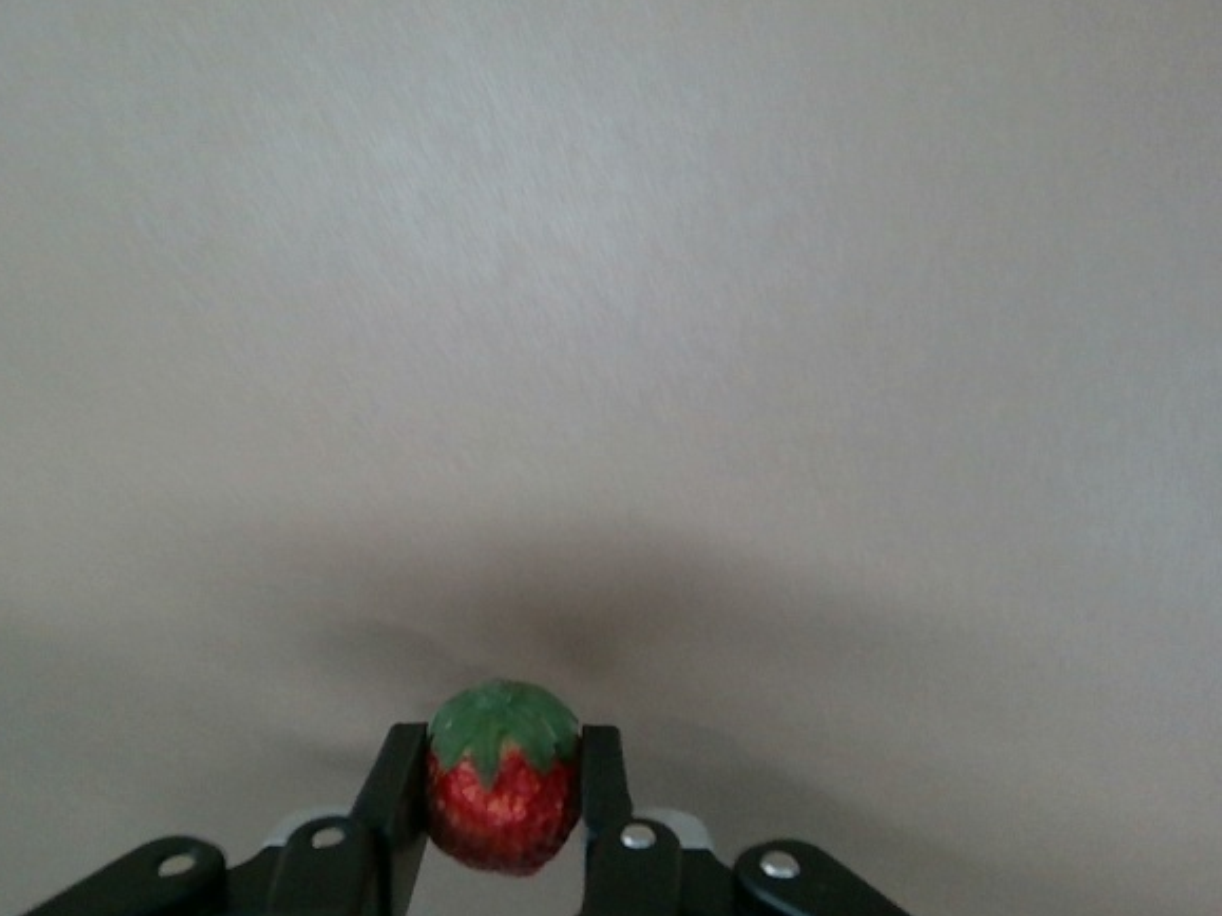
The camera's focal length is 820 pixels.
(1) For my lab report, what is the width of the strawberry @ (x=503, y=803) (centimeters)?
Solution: 2.6 cm.
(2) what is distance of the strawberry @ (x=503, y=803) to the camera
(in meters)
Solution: 0.134 m.
